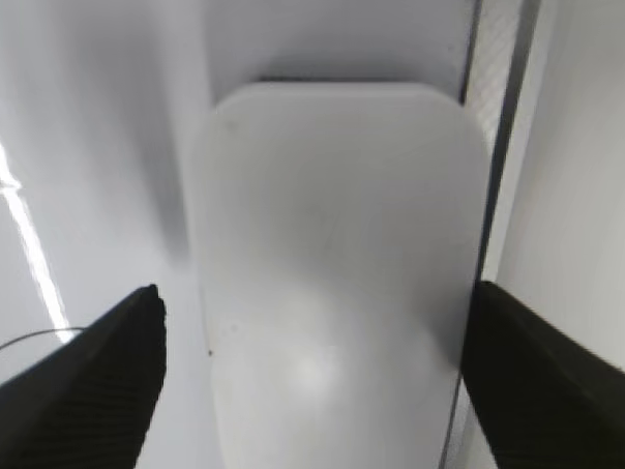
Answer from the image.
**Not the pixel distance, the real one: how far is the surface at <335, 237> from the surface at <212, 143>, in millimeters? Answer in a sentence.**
distance from the surface at <335, 237> to the surface at <212, 143> is roughly 32 millimeters

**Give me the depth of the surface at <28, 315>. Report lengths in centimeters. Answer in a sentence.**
The estimated depth of the surface at <28, 315> from the camera is 15.6 centimeters.

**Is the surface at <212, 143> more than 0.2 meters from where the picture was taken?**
Nope

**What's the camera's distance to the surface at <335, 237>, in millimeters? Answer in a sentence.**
The camera sees the surface at <335, 237> at a depth of 108 millimeters.

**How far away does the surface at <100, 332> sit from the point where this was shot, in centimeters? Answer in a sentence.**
The z-distance from the camera to the surface at <100, 332> is 9.4 centimeters.

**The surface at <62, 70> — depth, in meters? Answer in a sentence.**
The camera sees the surface at <62, 70> at a depth of 0.118 meters.

